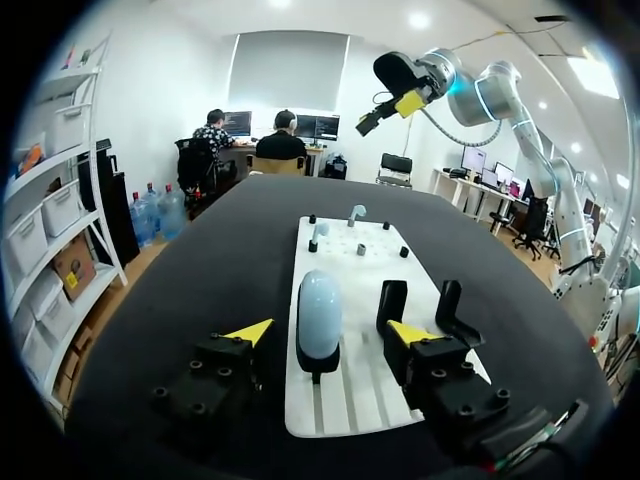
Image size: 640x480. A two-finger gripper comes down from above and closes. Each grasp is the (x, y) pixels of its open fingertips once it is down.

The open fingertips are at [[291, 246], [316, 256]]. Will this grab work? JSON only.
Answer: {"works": false, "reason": "misses"}

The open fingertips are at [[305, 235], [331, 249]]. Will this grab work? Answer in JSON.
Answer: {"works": true}

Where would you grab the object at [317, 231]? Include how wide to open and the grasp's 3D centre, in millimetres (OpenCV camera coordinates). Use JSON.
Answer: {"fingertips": [[305, 237], [329, 246]], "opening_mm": 34, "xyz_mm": [-16, -3, 264]}

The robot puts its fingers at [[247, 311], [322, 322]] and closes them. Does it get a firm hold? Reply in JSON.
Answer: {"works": false, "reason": "finger_hits_object"}

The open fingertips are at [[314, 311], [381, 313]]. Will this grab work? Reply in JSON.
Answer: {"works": false, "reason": "finger_hits_object"}

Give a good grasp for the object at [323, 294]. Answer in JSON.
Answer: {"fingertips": [[280, 326], [355, 333]]}

